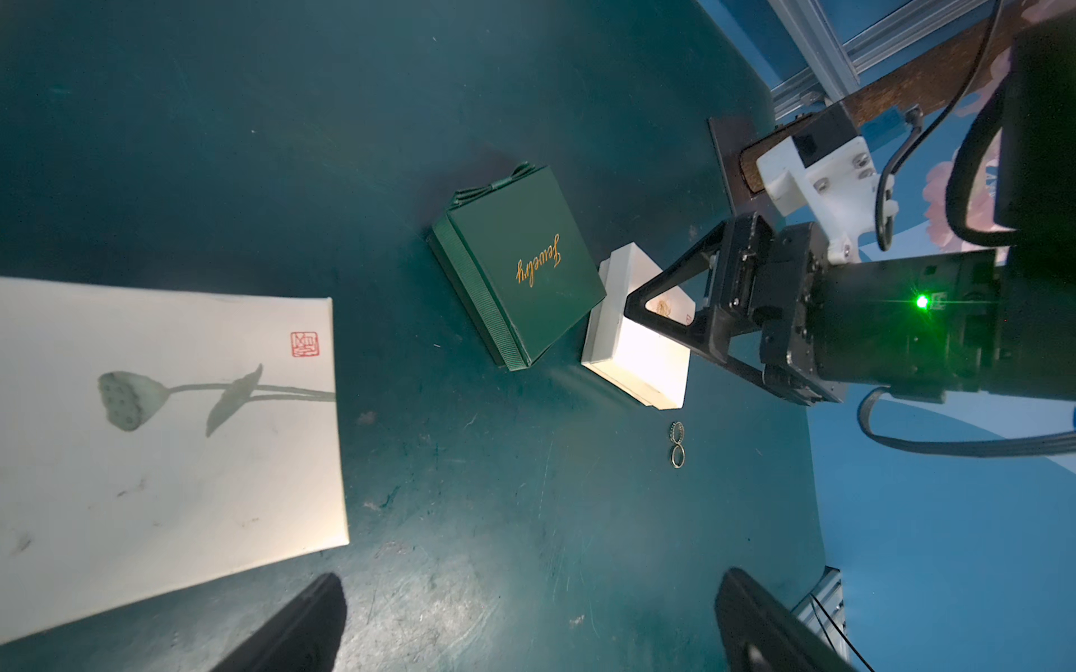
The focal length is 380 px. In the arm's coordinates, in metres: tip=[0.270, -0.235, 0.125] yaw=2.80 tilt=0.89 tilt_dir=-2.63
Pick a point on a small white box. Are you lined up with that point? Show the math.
Small white box: pixel (629, 353)
Going straight down, the gripper lands at: (385, 500)
Offset right in the picture ≈ 0.142 m
Offset up in the picture ≈ 0.076 m
Picture right, in the arm's axes = (cos(yaw), sin(yaw)) = (cos(2.80), sin(2.80)) = (-0.942, 0.335)
Picture up, in the arm's axes = (-sin(yaw), cos(yaw)) = (-0.335, -0.942)
Move = offset right × picture right + offset up × picture up = 0.142 × (-0.942, 0.335) + 0.076 × (-0.335, -0.942) = (-0.159, -0.024) m
Goal = tip + move = (0.270, -0.235) + (-0.159, -0.024) = (0.111, -0.259) m
Length of the move = √((-0.159)² + (-0.024)²) = 0.161 m
Lined up (within 0.02 m)? 0.161 ≥ 0.02, so no
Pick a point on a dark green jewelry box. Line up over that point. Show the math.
Dark green jewelry box: pixel (506, 241)
Going straight down, the gripper lands at: (385, 500)
Offset right in the picture ≈ 0.042 m
Offset up in the picture ≈ 0.122 m
Picture right, in the arm's axes = (cos(yaw), sin(yaw)) = (cos(2.80), sin(2.80)) = (-0.942, 0.335)
Picture up, in the arm's axes = (-sin(yaw), cos(yaw)) = (-0.335, -0.942)
Move = offset right × picture right + offset up × picture up = 0.042 × (-0.942, 0.335) + 0.122 × (-0.335, -0.942) = (-0.080, -0.101) m
Goal = tip + move = (0.270, -0.235) + (-0.080, -0.101) = (0.190, -0.336) m
Length of the move = √((-0.080)² + (-0.101)²) = 0.129 m
Already lined up (within 0.02 m)? 0.129 ≥ 0.02, so no
